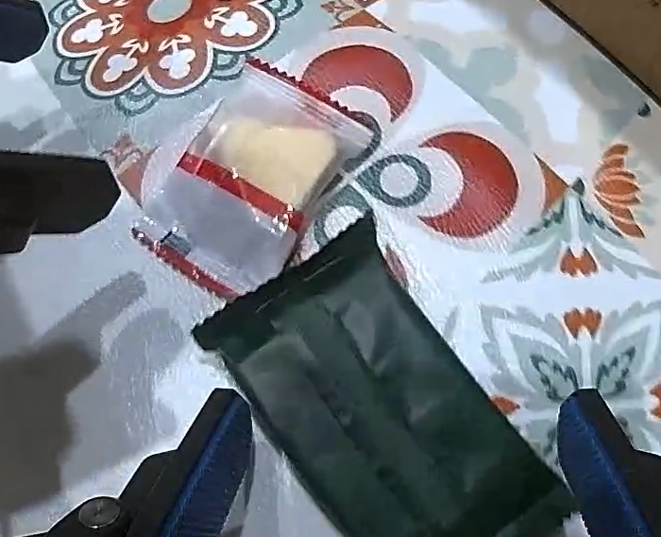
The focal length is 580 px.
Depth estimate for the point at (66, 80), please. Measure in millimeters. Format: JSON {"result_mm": 172}
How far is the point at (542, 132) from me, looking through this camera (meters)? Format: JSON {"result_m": 0.173}
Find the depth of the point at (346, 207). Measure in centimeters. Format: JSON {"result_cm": 16.1}
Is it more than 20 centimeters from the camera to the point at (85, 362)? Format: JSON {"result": false}
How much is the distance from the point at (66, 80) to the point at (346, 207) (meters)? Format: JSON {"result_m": 0.103}
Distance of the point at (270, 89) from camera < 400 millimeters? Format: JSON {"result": true}
